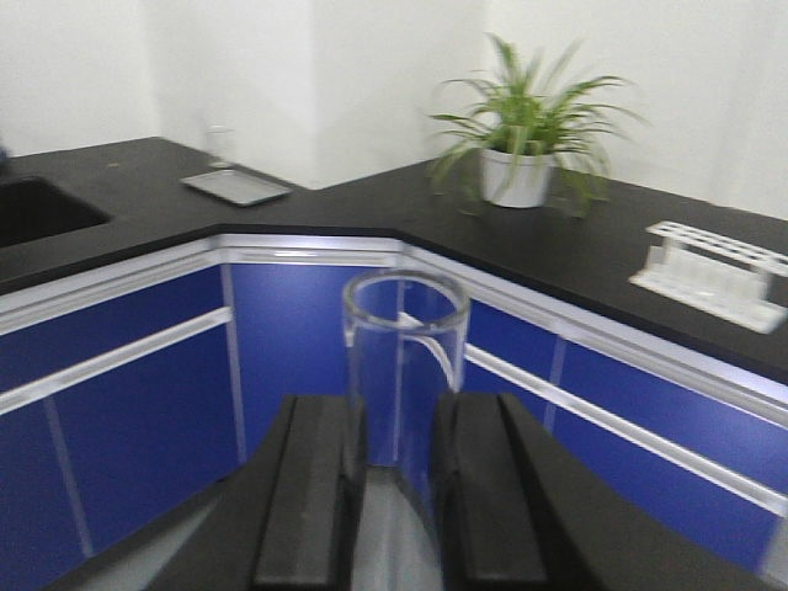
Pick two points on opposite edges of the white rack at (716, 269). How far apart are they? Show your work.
True span ≈ 12.8 cm
Edge pixels: (703, 311), (727, 238)
Span in pixels = √((727 - 703)² + (311 - 238)²) = 77 px
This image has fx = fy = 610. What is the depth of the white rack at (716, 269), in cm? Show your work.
Depth = focal length · true span / span in pixels = 610 · 12.8 / 77 = 101.4 cm
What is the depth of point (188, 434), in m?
1.399
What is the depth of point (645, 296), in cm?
103.4
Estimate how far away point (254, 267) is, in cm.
132.0
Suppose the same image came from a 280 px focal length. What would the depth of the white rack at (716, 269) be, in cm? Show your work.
Depth = focal length · true span / span in pixels = 280 · 12.8 / 77 = 46.5 cm
